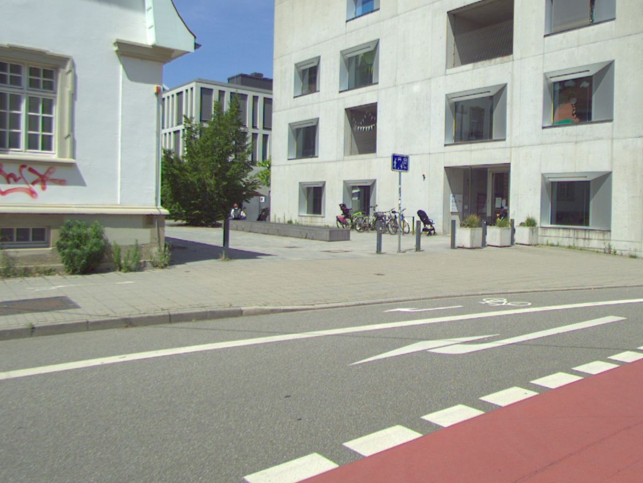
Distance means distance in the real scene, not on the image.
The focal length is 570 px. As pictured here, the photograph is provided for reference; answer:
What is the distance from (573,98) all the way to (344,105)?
43.0 feet

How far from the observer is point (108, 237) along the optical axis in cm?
1137

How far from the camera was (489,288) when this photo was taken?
1092 cm

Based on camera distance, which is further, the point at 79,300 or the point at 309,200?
the point at 309,200

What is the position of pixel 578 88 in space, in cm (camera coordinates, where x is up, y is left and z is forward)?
(639, -1114, 2364)

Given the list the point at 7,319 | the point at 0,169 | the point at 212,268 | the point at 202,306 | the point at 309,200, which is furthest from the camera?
the point at 309,200

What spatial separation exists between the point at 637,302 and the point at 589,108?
16455mm

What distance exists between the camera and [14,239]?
35.0 ft

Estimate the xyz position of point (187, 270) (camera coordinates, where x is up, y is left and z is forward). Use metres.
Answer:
(-0.53, 2.62, 11.68)

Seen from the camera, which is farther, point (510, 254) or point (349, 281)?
point (510, 254)

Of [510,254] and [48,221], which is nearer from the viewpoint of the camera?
[48,221]

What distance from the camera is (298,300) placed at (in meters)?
9.31

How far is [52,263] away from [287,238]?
38.6 ft

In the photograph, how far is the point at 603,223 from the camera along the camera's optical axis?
61.5ft

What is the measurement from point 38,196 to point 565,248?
15.6 meters

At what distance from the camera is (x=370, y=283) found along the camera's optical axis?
35.9 feet

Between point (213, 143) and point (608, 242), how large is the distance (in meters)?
18.3

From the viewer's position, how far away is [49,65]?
10.7 meters

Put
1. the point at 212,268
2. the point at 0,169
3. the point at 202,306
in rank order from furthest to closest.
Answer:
the point at 212,268
the point at 0,169
the point at 202,306

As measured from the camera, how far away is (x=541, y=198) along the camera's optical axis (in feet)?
67.2

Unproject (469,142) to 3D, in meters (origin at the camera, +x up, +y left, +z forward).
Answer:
(3.95, -6.18, 23.22)

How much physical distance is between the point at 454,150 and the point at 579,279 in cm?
1222

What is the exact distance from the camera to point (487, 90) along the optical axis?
2277cm
